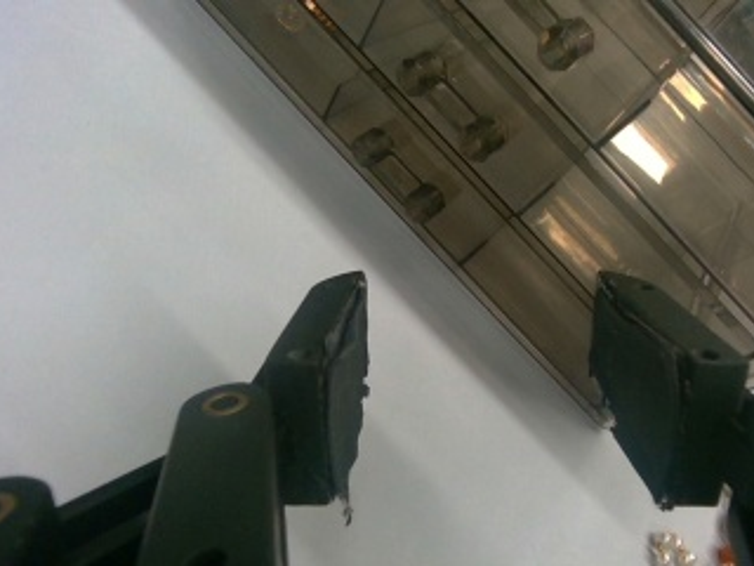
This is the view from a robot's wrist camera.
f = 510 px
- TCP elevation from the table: 5.6 cm
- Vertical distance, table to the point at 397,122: 2.9 cm
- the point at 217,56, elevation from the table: 0.0 cm
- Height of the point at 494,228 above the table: 2.8 cm
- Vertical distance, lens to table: 14.3 cm
